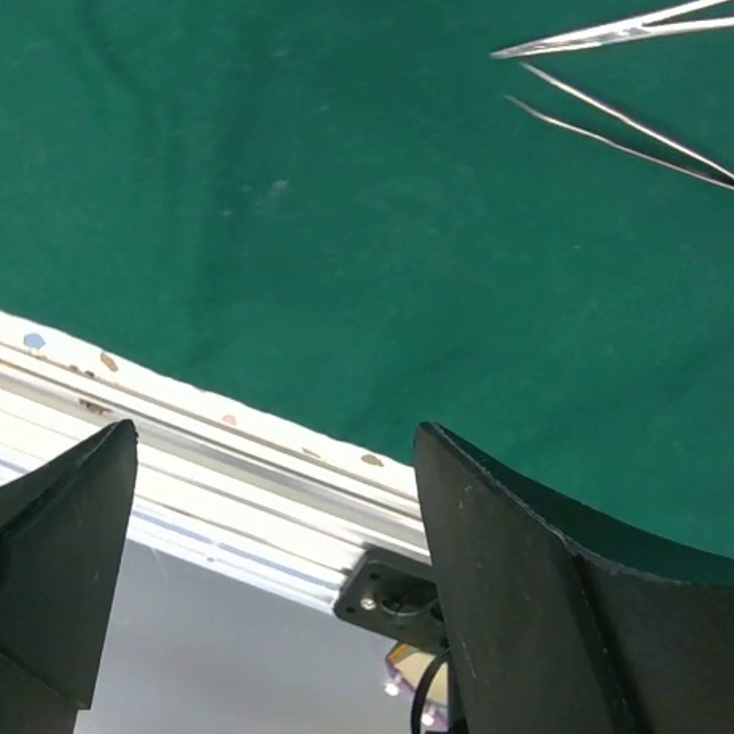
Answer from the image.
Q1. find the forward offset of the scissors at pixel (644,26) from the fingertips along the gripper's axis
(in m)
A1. 0.124 m

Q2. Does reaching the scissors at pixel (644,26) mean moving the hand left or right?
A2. right

